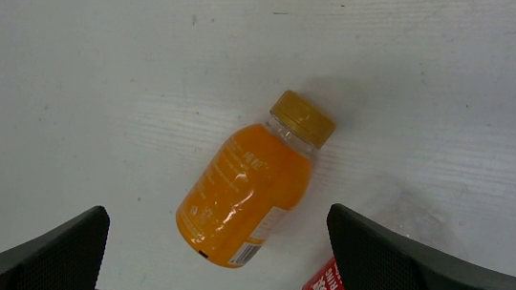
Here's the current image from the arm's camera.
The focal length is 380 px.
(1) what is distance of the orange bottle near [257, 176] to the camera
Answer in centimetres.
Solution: Close to 22.5 cm.
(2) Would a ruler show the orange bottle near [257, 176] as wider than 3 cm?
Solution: Yes.
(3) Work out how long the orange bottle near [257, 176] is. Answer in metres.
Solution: 0.115 m.
